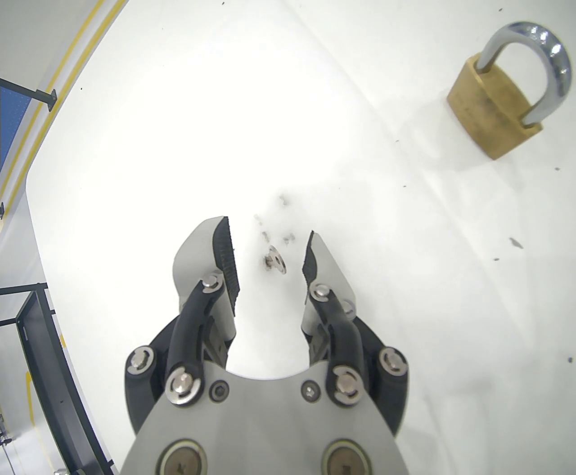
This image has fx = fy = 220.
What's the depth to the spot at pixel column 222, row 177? 18 cm.
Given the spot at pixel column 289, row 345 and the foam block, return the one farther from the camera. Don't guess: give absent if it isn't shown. absent
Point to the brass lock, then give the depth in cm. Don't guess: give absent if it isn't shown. column 493, row 114, 9 cm
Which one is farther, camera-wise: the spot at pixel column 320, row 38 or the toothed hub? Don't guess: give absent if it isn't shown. absent
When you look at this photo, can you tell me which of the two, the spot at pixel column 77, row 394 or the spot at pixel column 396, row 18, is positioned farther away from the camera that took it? The spot at pixel column 77, row 394.
